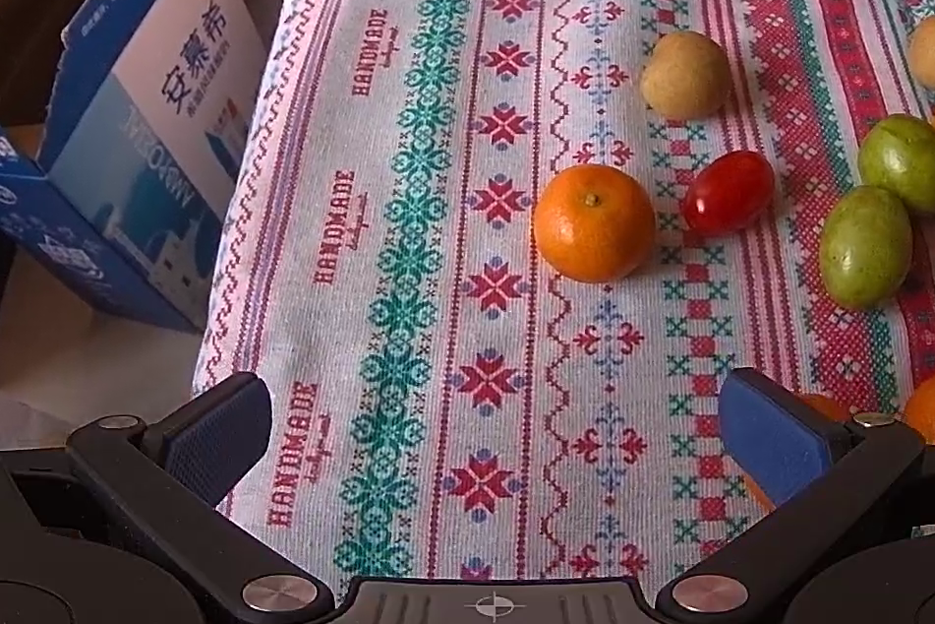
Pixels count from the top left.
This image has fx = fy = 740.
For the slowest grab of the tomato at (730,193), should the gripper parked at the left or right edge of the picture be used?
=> left
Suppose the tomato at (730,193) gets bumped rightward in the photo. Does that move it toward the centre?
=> no
